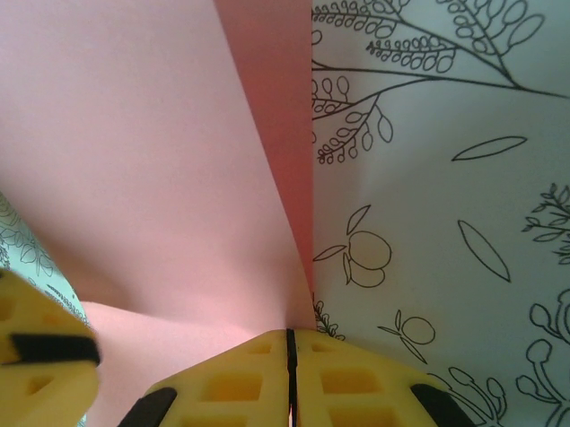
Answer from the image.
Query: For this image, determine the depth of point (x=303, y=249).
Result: ~8.2 cm
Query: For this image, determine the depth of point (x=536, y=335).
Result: ~6.4 cm
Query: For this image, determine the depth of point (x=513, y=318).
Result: ~6.5 cm
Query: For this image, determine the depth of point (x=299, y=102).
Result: ~7.1 cm
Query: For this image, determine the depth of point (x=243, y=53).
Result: ~7.1 cm
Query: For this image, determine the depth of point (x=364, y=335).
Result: ~8.2 cm
